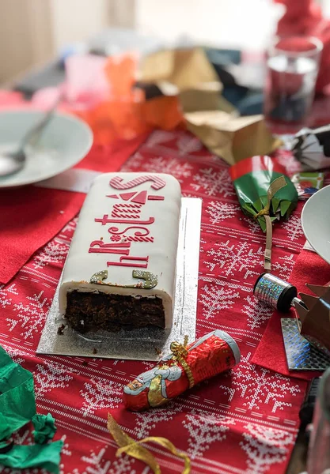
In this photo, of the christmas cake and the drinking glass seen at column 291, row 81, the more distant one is the drinking glass.
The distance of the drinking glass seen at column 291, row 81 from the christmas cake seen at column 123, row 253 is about 38.4 cm.
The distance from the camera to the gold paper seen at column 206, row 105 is 103.3 cm.
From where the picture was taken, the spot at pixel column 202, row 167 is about 95.3 cm away.
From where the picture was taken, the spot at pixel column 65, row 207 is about 89.1 cm away.
